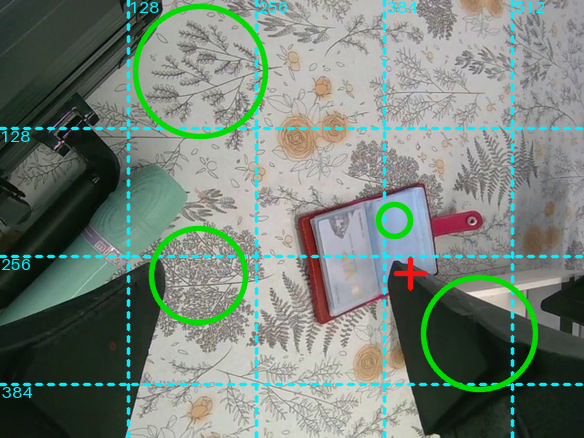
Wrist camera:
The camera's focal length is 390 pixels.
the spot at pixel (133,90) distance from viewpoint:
295 mm
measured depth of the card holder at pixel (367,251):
384 mm
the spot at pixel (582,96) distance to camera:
562 mm
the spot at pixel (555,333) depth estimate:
83 mm
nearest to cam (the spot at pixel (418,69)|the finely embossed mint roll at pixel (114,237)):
The finely embossed mint roll at pixel (114,237)
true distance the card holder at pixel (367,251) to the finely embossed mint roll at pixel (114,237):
230 mm
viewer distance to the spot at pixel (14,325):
84 mm
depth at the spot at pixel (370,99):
394 mm
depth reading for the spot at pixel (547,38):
523 mm
